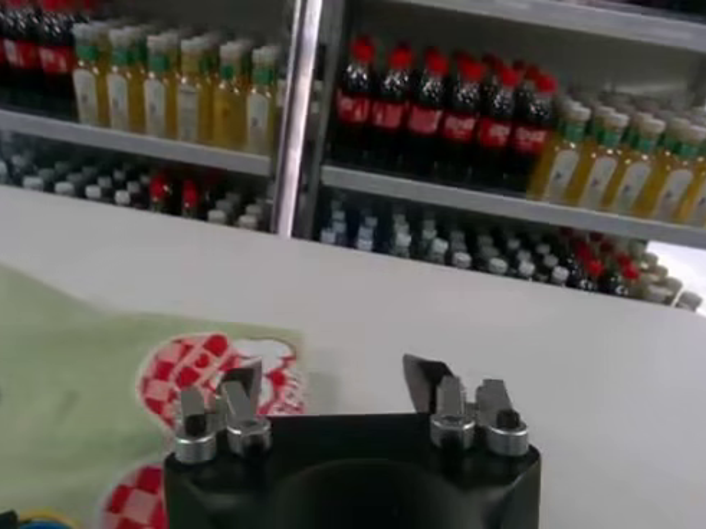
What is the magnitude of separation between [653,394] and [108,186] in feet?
3.66

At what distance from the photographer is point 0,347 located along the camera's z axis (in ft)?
0.90

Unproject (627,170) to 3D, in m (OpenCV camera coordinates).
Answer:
(0.540, -0.185, 0.970)

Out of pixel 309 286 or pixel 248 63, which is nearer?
pixel 309 286

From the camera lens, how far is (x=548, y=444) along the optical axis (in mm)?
293

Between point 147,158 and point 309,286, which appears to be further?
point 147,158

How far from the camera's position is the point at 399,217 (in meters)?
1.15

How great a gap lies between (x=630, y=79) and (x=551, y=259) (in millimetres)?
521

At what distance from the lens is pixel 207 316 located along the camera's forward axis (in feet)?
1.13

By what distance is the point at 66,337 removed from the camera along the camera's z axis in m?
0.28

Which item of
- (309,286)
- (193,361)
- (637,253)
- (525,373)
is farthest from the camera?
(637,253)

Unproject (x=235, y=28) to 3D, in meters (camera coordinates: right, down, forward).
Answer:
(-0.299, -0.598, 1.191)

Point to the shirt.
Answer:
[17,388]

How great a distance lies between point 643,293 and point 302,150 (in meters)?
0.80

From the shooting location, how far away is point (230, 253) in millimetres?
429

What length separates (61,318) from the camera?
0.30 m

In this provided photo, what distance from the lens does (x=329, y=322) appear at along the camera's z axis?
1.195 feet

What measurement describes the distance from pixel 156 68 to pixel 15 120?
0.33m
